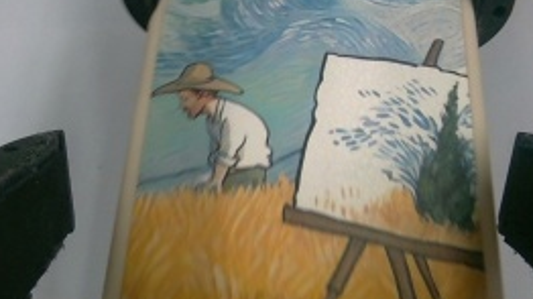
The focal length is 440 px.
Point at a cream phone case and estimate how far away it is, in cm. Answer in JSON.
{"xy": [304, 245], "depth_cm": 8.5}
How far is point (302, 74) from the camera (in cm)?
9.7
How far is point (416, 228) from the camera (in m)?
0.09
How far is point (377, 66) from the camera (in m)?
0.10
